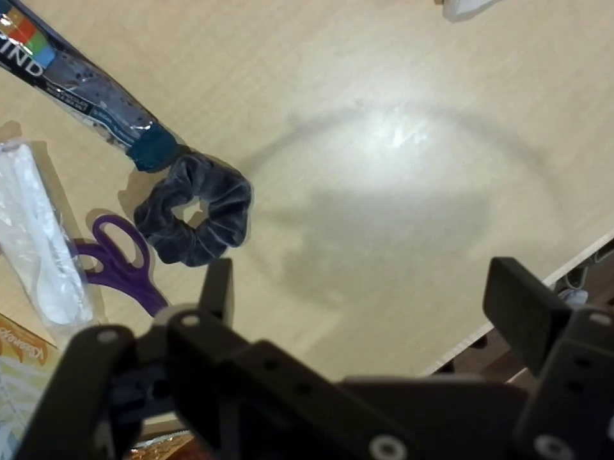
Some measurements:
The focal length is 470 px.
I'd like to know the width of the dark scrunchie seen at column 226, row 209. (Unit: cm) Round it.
9

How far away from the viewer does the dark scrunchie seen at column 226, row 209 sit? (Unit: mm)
401

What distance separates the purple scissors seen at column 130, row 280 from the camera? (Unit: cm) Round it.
43

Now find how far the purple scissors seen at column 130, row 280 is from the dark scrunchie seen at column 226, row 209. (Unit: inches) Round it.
4

